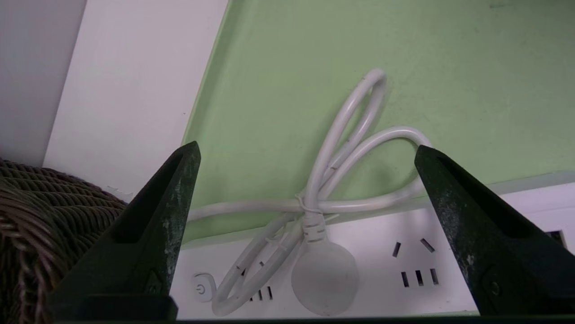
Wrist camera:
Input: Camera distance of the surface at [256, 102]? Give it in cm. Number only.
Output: 20.0
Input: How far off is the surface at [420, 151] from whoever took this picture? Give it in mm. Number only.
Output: 118
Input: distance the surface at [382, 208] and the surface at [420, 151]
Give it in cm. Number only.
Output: 3.9
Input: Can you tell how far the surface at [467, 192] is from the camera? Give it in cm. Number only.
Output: 9.0
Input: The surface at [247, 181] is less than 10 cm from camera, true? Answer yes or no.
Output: no
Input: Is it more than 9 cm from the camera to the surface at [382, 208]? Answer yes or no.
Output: yes
